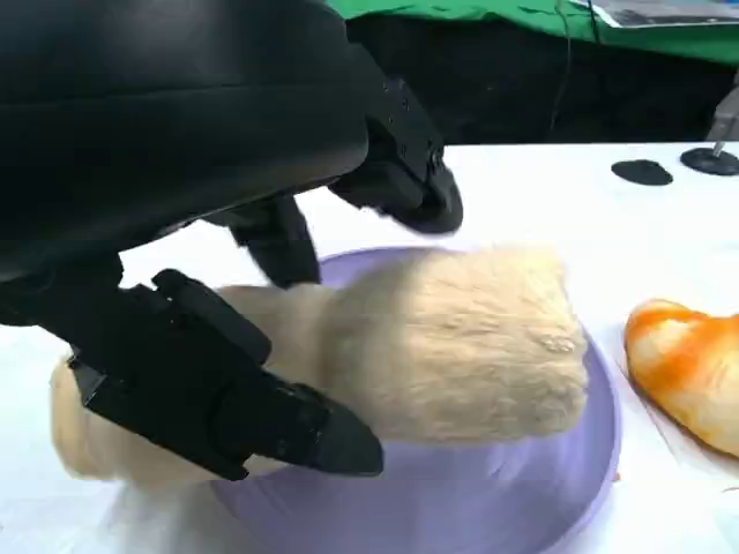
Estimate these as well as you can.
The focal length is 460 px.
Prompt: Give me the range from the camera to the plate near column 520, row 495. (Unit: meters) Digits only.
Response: 0.190

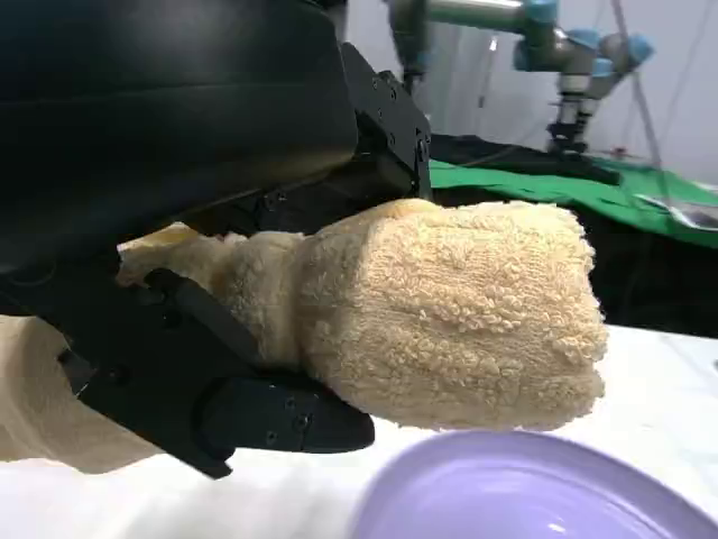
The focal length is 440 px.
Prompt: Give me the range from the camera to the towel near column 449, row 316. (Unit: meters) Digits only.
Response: 0.094

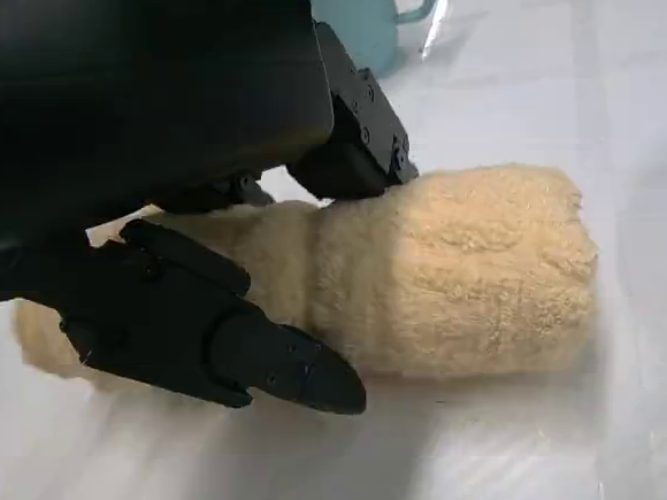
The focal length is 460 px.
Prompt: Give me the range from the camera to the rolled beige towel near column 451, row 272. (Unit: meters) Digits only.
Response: 0.118

